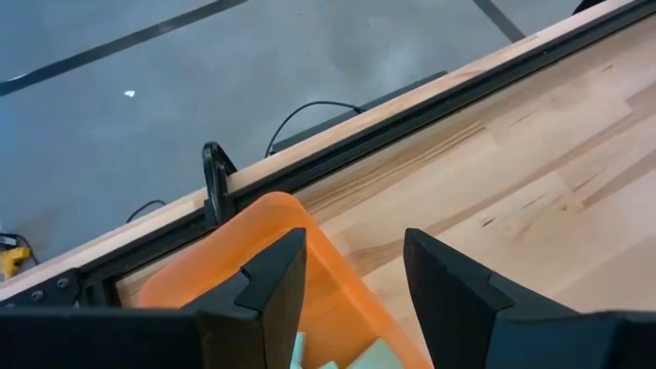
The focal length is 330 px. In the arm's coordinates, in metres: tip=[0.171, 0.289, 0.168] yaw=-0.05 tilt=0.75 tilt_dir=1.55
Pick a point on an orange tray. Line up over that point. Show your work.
Orange tray: pixel (346, 319)
Where the gripper would land: (349, 295)
Gap right in the picture ≈ -0.002 m
Gap up in the picture ≈ -0.019 m
Picture right, in the arm's axes = (cos(yaw), sin(yaw)) = (cos(-0.05), sin(-0.05)) = (0.999, -0.050)
Picture up, in the arm's axes = (-sin(yaw), cos(yaw)) = (0.050, 0.999)
Move = gap right * picture right + gap up * picture up = -0.002 * (0.999, -0.050) + (-0.019) * (0.050, 0.999) = (-0.003, -0.019) m
Goal = tip + move = (0.171, 0.289) + (-0.003, -0.019) = (0.168, 0.270) m
Length of the move = sqrt((-0.003)^2 + (-0.019)^2) = 0.019 m
Lined up to begin with (within 0.02 m)? 0.019 < 0.02, so yes
